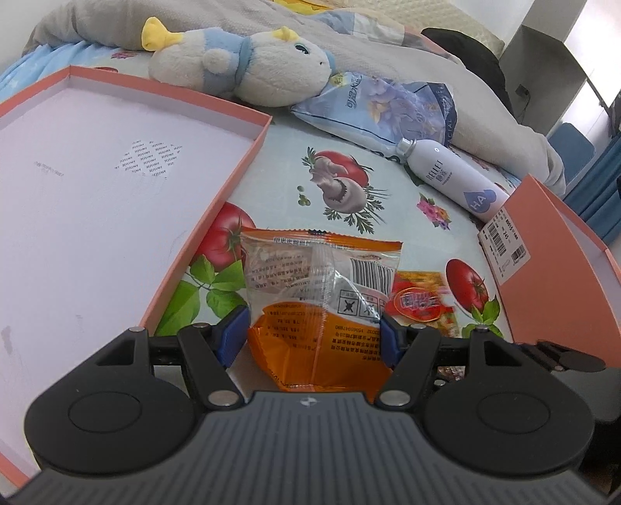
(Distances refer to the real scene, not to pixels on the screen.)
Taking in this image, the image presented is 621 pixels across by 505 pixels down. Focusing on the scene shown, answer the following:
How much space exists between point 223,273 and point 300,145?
20.0cm

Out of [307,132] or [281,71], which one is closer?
[281,71]

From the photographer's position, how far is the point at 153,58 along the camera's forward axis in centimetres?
24.6

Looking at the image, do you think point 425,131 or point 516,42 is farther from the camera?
point 516,42

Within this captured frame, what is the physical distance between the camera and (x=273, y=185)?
265 mm

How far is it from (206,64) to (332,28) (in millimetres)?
652

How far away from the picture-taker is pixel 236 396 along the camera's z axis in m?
0.061

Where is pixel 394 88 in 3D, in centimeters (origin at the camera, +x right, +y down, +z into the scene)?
(12.5, -22.9, 37.2)

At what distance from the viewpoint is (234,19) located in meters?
0.385

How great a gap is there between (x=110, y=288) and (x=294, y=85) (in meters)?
0.283

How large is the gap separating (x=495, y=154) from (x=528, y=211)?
0.405m

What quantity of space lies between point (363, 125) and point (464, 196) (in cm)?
17.1

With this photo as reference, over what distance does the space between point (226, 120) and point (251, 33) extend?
239 millimetres

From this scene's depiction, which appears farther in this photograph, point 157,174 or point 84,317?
point 157,174

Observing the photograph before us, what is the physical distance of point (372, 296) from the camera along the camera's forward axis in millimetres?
138

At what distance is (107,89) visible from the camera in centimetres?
25.9

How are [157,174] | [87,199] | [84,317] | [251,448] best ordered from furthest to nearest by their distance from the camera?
[157,174] > [87,199] > [84,317] > [251,448]

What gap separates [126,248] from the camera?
165 millimetres

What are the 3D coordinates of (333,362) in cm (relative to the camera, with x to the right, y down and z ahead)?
(1.1, 5.4, 12.5)

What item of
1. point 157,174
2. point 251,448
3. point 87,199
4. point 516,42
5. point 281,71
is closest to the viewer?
point 251,448

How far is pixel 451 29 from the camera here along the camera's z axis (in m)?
1.339

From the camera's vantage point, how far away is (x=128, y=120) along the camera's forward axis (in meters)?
0.246

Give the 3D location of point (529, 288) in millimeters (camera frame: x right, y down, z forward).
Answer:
(239, 49, 246)
